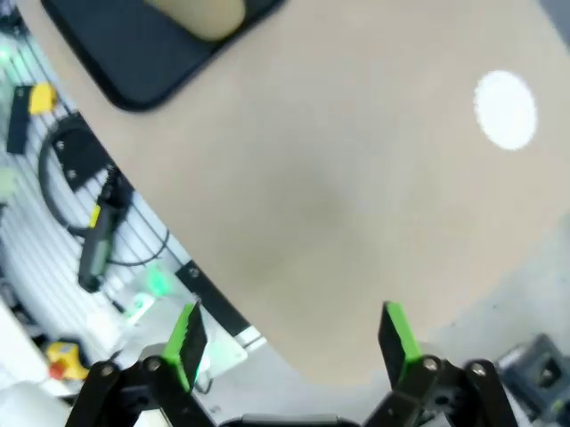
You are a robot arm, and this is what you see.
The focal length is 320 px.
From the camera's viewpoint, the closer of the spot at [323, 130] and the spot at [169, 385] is the spot at [169, 385].
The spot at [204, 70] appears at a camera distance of 321mm.
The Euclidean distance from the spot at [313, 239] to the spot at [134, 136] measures 241mm.
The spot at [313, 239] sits 358mm from the camera.
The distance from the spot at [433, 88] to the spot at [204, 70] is 255mm.
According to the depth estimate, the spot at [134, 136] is 339mm from the camera.
